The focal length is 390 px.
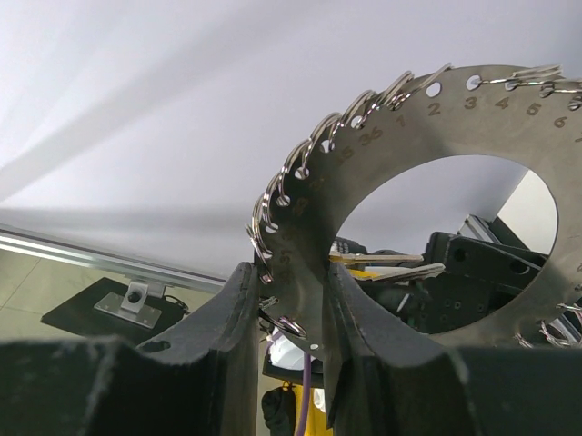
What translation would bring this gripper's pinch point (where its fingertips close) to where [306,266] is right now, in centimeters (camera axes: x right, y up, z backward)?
(0.5, 0.0, -0.2)

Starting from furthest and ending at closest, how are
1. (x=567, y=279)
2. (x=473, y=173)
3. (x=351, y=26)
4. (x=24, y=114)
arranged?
(x=473, y=173) > (x=24, y=114) > (x=351, y=26) > (x=567, y=279)

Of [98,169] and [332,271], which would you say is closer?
[332,271]

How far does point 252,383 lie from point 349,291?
35 mm

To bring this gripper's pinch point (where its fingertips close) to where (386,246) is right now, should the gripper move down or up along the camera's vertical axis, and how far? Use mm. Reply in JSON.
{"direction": "down", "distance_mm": 39}

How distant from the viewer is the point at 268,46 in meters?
0.572

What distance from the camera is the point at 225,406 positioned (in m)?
0.065

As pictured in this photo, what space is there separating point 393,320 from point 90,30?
627mm

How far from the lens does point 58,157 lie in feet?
2.161

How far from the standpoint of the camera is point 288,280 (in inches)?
5.96

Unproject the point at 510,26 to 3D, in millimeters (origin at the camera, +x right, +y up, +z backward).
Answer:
(321, 279, -566)

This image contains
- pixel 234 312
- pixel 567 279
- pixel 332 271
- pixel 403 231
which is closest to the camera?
pixel 234 312

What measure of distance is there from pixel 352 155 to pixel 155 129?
1.874 ft

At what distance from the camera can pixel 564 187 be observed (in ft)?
0.444

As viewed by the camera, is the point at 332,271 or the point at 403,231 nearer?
the point at 332,271

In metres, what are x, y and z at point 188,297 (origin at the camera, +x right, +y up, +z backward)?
(-0.209, -0.163, -0.803)

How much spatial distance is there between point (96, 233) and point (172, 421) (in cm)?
78.1

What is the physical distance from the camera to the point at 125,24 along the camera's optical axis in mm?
551

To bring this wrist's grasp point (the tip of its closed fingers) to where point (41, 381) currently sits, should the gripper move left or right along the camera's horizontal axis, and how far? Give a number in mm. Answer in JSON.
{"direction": "left", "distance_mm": 21}

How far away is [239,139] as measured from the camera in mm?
650

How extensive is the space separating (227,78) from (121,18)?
0.532 feet

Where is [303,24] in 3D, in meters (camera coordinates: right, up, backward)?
(0.018, 0.276, -0.557)

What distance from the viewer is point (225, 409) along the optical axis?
64 millimetres

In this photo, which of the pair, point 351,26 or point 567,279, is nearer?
point 567,279

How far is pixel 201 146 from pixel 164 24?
18.8 cm

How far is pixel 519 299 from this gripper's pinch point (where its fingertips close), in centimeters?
10.2

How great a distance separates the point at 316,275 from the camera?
6.07 inches
